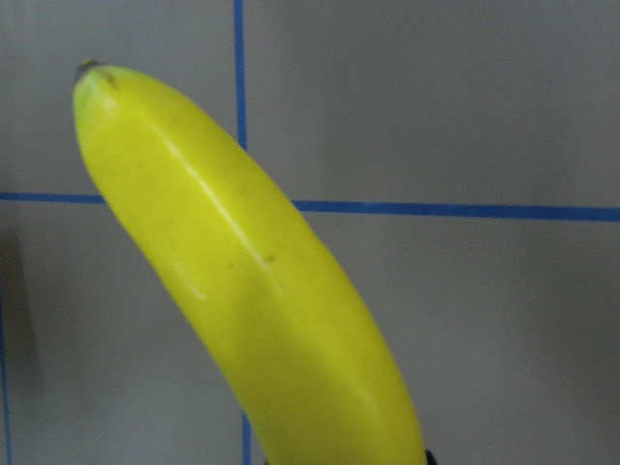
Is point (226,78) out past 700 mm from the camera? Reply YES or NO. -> NO
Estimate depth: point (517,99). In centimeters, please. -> The camera is 32.0 cm from point (517,99).
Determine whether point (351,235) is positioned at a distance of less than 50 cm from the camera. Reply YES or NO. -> YES
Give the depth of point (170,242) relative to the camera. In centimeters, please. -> Its depth is about 10.6 cm.
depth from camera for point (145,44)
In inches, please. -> The depth is 18.3 in.
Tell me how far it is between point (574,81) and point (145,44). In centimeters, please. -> Best guess: 39.9 cm.
